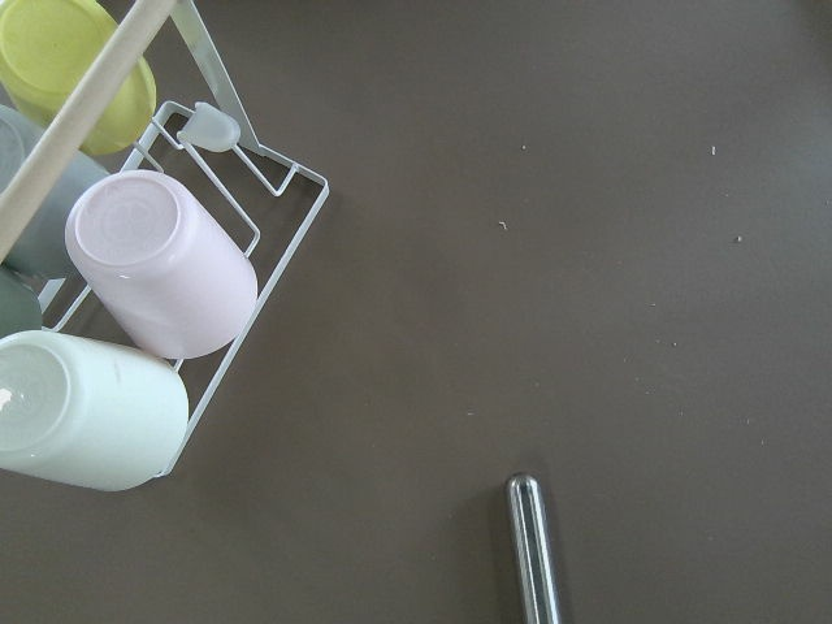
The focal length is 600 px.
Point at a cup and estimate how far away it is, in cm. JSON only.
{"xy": [160, 263], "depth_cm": 26.4}
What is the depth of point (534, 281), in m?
0.438
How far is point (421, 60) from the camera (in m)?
0.466
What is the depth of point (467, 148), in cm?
45.4
